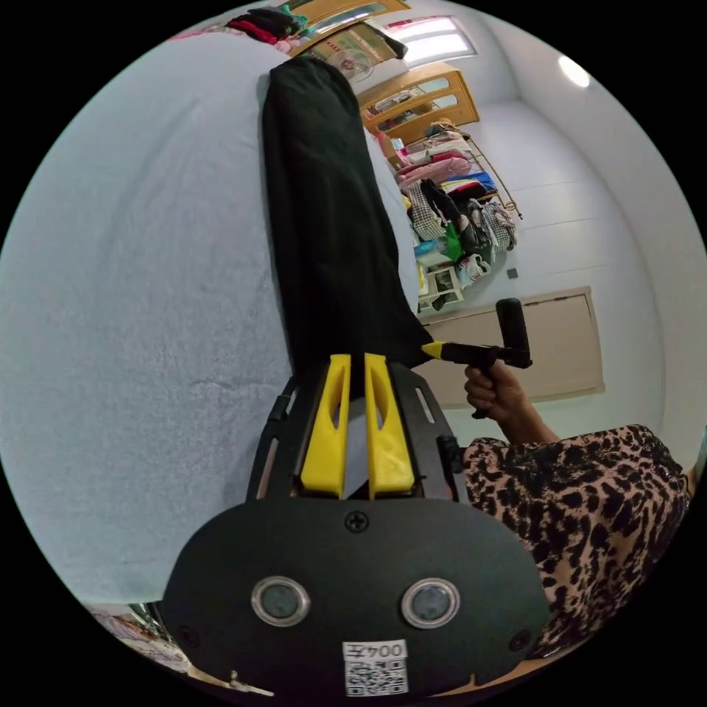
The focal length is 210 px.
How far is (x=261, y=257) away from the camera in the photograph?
0.601 ft

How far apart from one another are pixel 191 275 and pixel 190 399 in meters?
0.10

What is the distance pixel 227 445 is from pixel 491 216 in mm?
2350

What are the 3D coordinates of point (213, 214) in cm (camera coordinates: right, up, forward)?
(-13.3, 13.6, 13.9)

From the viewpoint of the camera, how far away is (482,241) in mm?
1504

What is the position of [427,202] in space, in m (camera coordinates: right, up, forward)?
(0.564, 1.221, 1.284)

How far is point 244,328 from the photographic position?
0.543 feet

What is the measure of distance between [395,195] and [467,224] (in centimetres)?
141.9

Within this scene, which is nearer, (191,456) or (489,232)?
(191,456)

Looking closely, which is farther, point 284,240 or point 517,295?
point 517,295

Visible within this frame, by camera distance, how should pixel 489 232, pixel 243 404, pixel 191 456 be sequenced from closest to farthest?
pixel 191 456, pixel 243 404, pixel 489 232

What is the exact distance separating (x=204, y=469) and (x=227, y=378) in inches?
2.95

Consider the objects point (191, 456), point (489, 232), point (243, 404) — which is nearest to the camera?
point (191, 456)

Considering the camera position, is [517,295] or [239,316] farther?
[517,295]

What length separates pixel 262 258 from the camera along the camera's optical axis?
184 mm

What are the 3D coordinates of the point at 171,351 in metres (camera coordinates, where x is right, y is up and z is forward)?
(-0.132, 0.006, 0.114)

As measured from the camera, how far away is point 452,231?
1.54m

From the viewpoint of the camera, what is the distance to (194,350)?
128 mm

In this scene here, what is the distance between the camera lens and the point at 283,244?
195mm

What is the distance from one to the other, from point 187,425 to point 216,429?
24mm

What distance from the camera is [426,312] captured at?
7.850 ft

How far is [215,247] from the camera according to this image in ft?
0.47

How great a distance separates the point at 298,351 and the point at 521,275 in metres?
2.56
